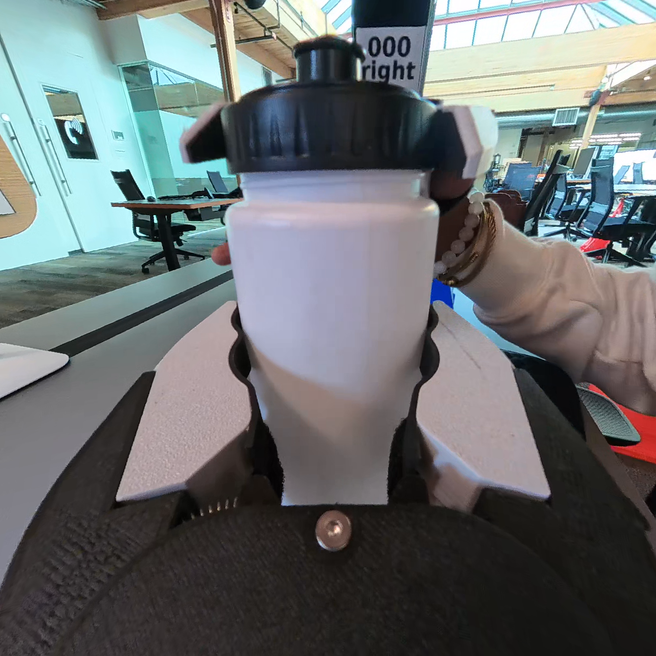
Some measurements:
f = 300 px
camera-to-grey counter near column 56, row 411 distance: 1ft.
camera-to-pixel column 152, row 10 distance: 13ft.
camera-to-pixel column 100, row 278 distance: 10ft.
